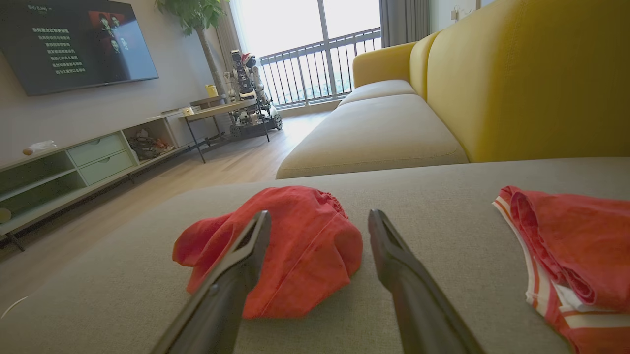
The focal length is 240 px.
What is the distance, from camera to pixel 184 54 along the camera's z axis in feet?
9.546

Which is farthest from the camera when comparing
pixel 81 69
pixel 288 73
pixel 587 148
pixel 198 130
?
pixel 288 73

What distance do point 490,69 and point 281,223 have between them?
0.529 metres

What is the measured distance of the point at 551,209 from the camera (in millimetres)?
221

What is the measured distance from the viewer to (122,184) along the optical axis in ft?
7.511

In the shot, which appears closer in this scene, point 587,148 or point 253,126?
point 587,148

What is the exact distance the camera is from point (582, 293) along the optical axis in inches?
6.59

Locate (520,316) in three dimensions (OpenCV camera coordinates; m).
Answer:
(0.161, 0.110, 0.184)

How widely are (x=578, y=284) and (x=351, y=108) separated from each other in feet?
3.913

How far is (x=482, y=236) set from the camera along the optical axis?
26.3cm

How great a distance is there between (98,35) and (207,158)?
4.503 feet

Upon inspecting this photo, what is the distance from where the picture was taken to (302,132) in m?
2.639

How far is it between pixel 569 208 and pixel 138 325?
455 millimetres

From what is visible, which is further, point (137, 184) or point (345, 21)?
point (345, 21)

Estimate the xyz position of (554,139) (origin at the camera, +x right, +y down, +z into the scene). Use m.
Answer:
(0.462, -0.072, 0.454)

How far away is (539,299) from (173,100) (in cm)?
328.1

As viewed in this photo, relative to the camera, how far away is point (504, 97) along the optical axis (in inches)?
18.37

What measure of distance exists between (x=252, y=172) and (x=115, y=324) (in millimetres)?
1555

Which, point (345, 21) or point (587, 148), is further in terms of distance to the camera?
point (345, 21)

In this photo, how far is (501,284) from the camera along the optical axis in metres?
0.210

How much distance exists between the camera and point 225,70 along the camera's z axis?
11.036 feet

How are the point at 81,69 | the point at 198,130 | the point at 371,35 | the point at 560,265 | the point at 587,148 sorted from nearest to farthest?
the point at 560,265 < the point at 587,148 < the point at 81,69 < the point at 198,130 < the point at 371,35

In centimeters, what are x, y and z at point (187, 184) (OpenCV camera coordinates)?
(-98.3, 6.3, 186.3)
